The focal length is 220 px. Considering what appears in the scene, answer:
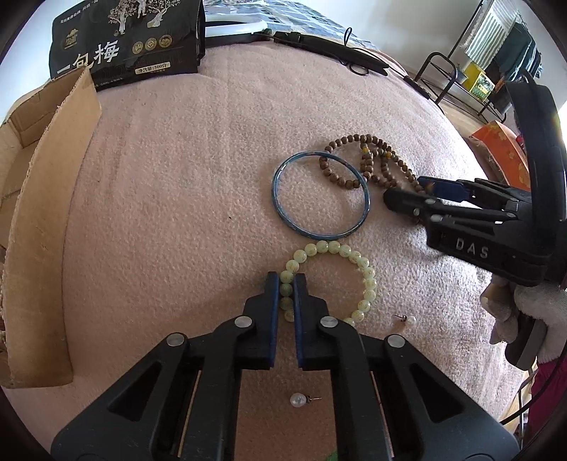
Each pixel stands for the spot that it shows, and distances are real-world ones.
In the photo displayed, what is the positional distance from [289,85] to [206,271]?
21.4 cm

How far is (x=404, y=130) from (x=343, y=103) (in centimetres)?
8.4

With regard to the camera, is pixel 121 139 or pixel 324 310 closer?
pixel 324 310

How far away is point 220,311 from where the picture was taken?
0.107m

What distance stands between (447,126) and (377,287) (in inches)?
13.91

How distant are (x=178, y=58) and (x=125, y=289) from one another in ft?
0.810

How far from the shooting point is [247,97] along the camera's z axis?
19.0cm

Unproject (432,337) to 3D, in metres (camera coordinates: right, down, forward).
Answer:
(0.113, 0.087, 0.121)

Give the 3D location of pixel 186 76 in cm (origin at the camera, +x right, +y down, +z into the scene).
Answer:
(-11.5, -17.3, 19.6)

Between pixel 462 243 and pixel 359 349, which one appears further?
pixel 462 243

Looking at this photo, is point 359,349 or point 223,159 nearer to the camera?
point 359,349

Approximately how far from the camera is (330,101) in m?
0.216

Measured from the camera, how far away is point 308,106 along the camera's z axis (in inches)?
7.85

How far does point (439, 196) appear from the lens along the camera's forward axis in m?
0.173

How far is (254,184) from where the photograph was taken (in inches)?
5.72

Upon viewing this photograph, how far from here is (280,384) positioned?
0.095 meters

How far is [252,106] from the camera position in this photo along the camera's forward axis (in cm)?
18.4
